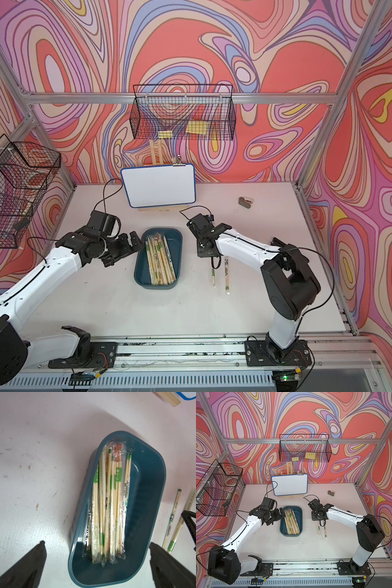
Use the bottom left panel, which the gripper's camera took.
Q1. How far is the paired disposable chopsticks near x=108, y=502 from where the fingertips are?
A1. approx. 5.1 inches

